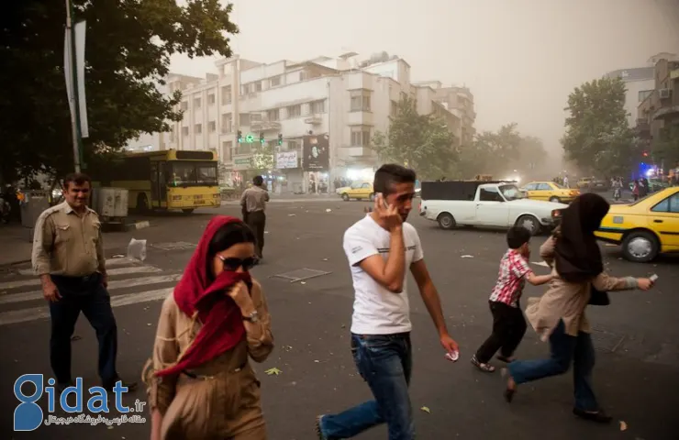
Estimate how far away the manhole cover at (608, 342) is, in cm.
526.6
